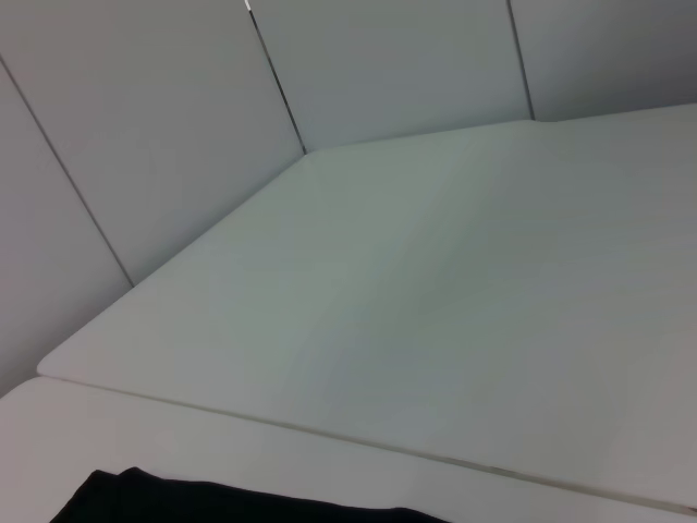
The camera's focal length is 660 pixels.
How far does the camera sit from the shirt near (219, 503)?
Approximately 46.4 cm.
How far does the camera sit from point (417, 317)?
Approximately 58.6 cm.
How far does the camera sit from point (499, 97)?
Approximately 92.1 cm.
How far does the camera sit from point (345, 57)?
Approximately 100.1 cm.
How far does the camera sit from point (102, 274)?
Approximately 88.3 cm.
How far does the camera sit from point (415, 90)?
Approximately 98.0 cm.
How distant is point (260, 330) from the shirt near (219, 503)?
Approximately 22.5 cm.
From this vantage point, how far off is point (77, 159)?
Approximately 84.5 cm.
